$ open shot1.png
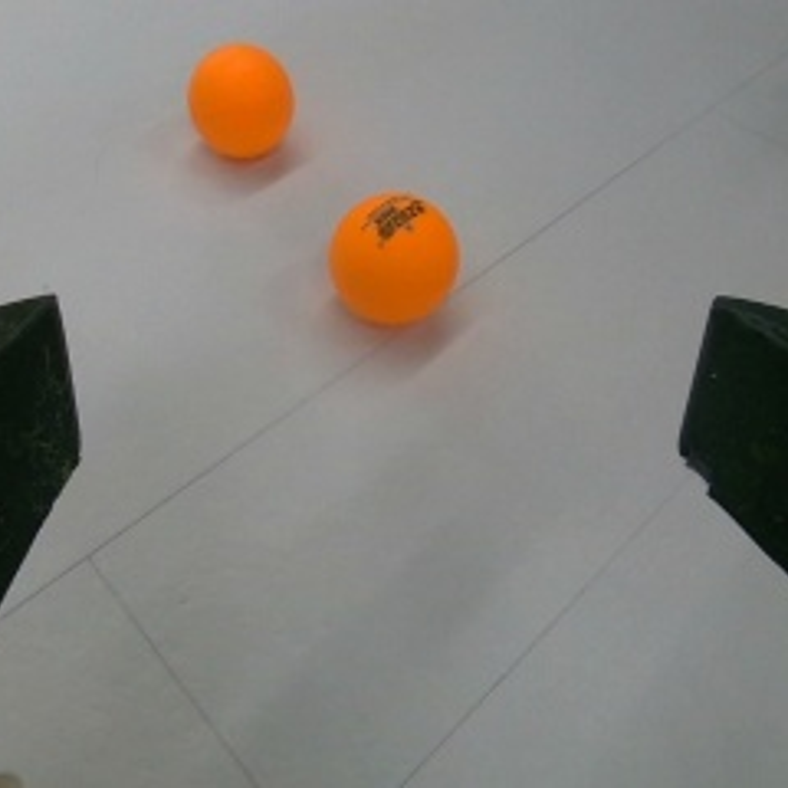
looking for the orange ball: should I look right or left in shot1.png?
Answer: Left.
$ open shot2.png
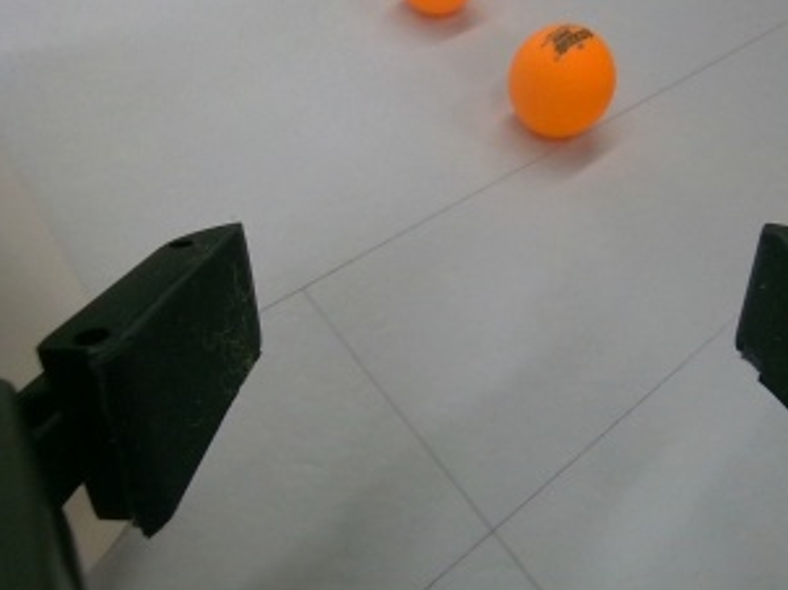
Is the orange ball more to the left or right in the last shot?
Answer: Right.
